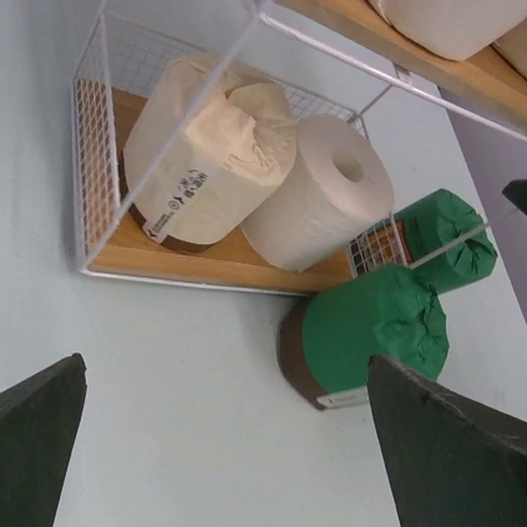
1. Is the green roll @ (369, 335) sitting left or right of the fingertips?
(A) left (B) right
(B)
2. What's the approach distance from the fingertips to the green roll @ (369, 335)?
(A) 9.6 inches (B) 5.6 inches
(B)
